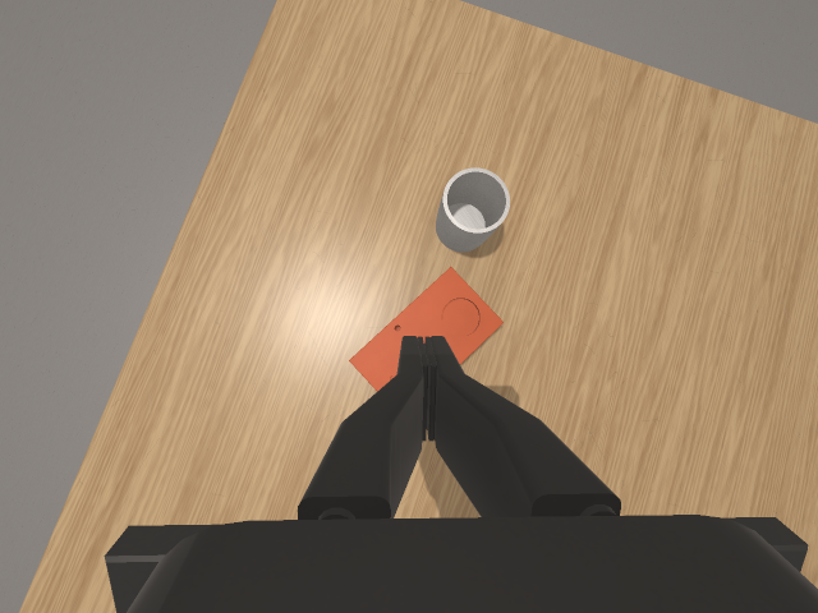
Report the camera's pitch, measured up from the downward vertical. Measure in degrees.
7
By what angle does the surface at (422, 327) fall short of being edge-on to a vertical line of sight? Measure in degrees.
90
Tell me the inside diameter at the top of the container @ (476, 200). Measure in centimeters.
4.6
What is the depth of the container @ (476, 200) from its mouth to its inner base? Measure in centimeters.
6.4
